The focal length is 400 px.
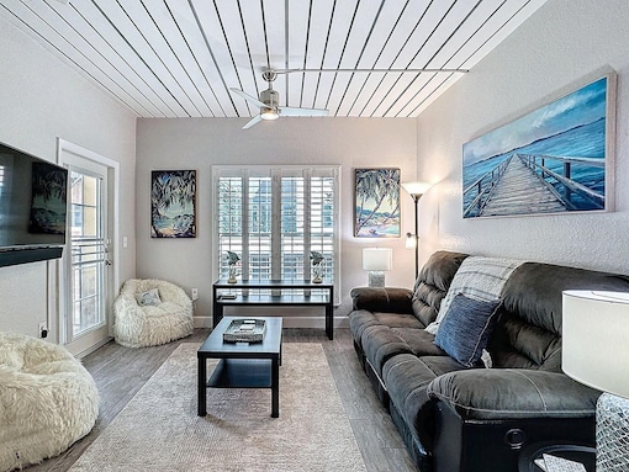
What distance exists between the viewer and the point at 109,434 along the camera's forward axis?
93.8 inches

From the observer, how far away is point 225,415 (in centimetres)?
267

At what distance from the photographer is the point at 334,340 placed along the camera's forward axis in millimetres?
4578

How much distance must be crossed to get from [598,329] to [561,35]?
6.68ft

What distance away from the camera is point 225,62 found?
3.26 m

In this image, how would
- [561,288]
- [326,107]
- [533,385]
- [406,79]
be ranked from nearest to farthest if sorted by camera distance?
[533,385], [561,288], [406,79], [326,107]

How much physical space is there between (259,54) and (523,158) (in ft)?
6.78

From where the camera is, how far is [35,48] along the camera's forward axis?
9.53 feet

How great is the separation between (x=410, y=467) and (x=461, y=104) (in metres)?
3.06

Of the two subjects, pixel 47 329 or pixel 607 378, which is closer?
pixel 607 378

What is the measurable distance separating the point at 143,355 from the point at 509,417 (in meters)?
3.38

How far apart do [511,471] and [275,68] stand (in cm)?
315

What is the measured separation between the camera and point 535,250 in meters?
2.73

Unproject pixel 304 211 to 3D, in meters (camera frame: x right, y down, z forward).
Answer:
(-0.14, -0.31, 5.06)

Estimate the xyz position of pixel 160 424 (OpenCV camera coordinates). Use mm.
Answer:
(-981, 1198, 2518)

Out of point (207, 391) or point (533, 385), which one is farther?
point (207, 391)

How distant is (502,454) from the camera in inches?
65.8

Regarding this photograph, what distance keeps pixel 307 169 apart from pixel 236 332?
2621 mm

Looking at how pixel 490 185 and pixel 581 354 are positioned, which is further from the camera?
pixel 490 185

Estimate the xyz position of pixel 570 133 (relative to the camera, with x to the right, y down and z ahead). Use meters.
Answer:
(1.40, -0.56, 2.32)

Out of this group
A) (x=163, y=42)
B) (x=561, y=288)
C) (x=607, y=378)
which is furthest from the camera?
(x=163, y=42)

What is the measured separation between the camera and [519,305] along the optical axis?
2.36 meters

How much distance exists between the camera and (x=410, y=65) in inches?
138
